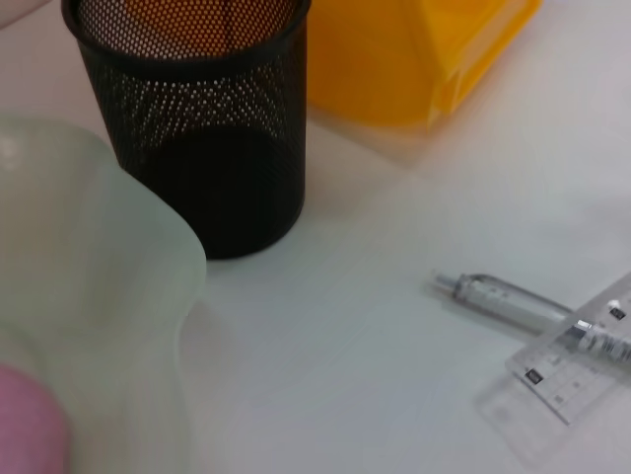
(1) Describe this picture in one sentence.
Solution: A black mesh cup stands near a yellow plastic object, with a pale wavy-edged bowl holding something pink on the left and a clear pen and transparent ruler on the right.
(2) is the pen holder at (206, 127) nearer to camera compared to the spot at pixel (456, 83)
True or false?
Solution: true
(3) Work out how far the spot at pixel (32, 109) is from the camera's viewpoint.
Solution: 31.8 centimetres
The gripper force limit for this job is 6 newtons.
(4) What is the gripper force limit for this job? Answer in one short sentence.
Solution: The gripper force limit is 6 newtons.
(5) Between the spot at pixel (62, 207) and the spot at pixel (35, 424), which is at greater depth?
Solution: the spot at pixel (62, 207)
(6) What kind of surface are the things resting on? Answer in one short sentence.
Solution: They are on a smooth white surface.
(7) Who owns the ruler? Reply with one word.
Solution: Unknown
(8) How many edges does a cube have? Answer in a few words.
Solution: Twelve edges
